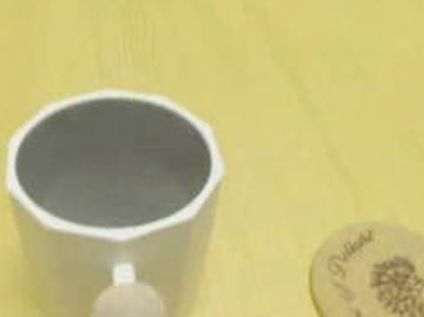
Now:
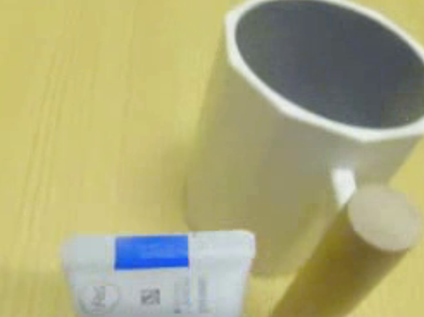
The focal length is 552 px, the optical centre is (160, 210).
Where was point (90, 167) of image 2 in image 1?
out of view
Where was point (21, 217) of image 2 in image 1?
out of view
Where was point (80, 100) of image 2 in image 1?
out of view
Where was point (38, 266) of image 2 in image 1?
out of view
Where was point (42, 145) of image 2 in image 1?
out of view
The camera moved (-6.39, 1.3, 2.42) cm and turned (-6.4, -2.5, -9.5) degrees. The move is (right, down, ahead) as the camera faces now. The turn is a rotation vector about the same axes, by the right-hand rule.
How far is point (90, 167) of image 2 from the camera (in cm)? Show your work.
In image 1: out of view, so can't triangulate
Depth by eye ≈ 26.0 cm
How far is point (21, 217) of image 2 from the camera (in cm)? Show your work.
In image 1: out of view, so can't triangulate
Depth by eye ≈ 23.9 cm
